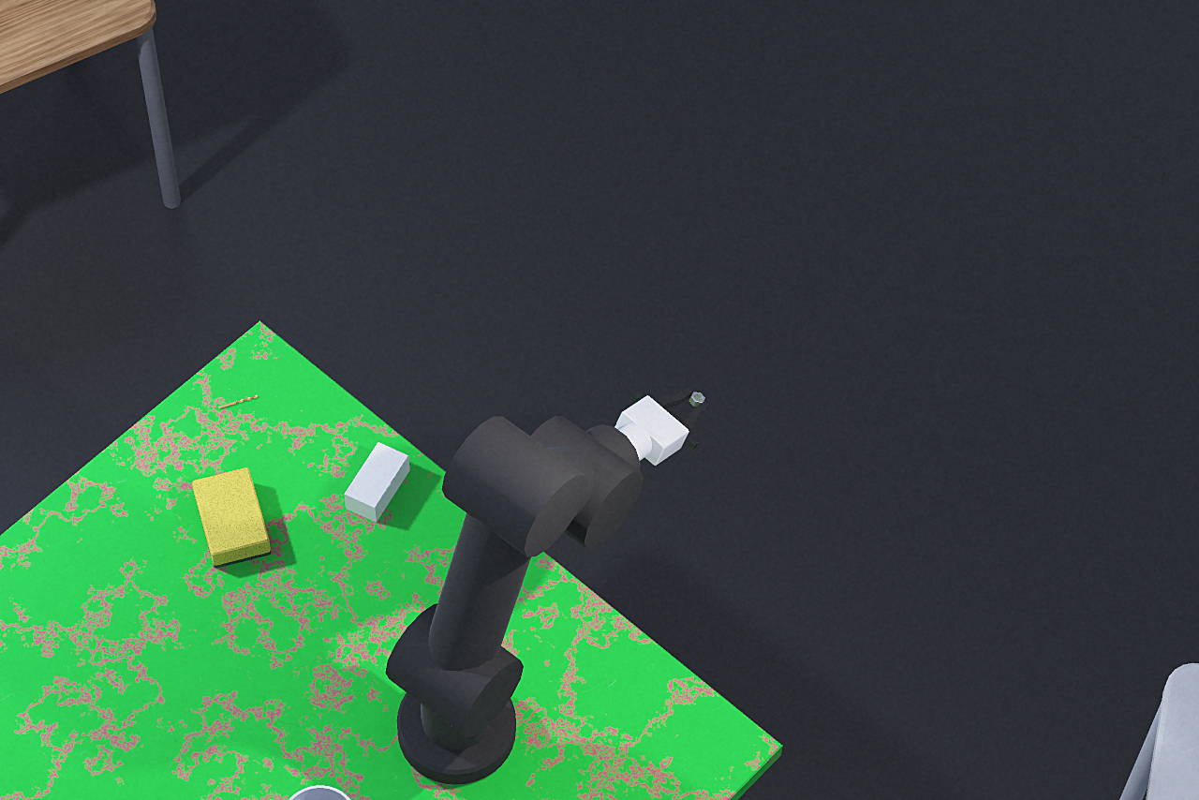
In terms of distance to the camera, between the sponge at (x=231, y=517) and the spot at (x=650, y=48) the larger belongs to the spot at (x=650, y=48).
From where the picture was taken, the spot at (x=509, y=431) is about 9.8 ft away.
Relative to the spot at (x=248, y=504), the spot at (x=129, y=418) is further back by 2.7 ft.
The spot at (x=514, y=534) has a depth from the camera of 9.7 ft.
